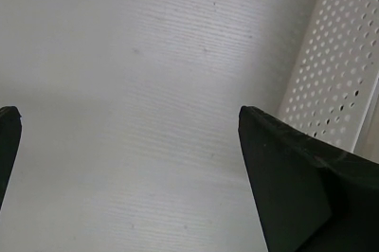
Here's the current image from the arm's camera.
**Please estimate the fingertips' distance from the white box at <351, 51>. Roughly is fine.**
Approx. 21cm.

